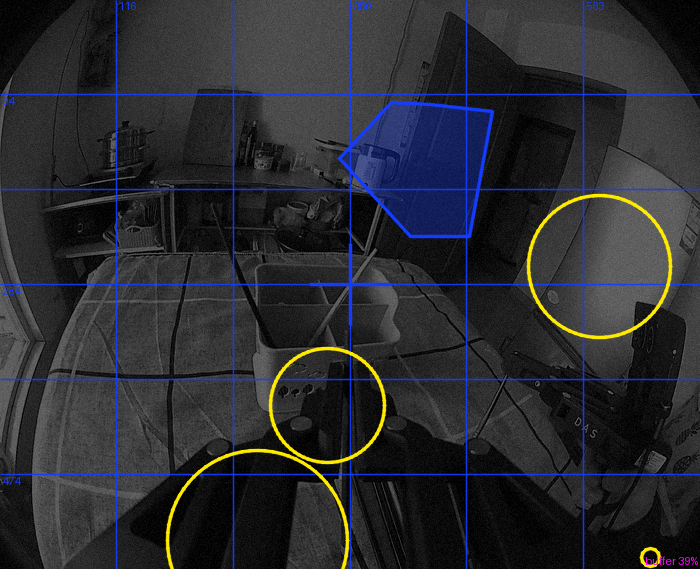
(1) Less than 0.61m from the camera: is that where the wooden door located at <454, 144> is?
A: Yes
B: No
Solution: B: No
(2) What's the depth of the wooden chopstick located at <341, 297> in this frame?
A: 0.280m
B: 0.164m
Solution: A: 0.280m
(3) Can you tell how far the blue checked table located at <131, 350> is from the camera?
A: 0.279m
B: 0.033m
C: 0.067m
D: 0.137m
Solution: A: 0.279m
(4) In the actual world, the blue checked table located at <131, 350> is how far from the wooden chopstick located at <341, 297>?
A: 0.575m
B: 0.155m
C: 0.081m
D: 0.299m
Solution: D: 0.299m
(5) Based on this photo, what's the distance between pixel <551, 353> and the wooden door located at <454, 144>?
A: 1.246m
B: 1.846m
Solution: A: 1.246m
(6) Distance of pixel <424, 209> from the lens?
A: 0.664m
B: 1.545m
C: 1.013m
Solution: B: 1.545m
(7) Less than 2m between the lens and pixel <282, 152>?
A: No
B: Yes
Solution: B: Yes
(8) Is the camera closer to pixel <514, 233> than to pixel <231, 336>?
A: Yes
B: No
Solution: B: No
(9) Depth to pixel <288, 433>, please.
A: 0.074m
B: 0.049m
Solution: A: 0.074m
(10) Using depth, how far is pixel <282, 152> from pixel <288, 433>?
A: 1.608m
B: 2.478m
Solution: A: 1.608m
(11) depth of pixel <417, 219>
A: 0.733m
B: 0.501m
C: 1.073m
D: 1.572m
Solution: D: 1.572m
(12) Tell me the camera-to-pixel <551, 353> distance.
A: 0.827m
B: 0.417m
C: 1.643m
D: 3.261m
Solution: A: 0.827m
